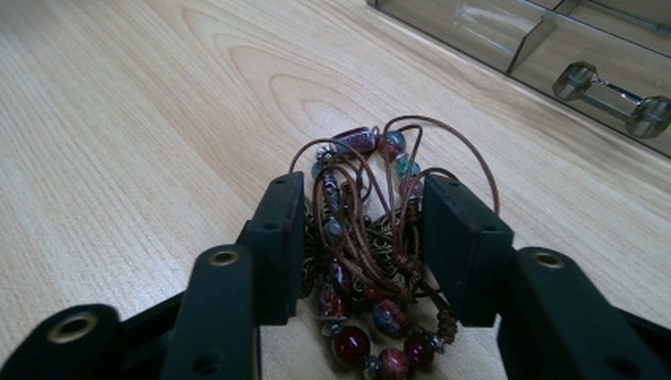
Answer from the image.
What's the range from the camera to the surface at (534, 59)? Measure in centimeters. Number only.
14.1

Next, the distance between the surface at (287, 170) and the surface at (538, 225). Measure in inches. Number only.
3.4

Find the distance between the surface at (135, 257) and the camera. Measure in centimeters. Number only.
11.1

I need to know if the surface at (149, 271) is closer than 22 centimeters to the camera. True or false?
true

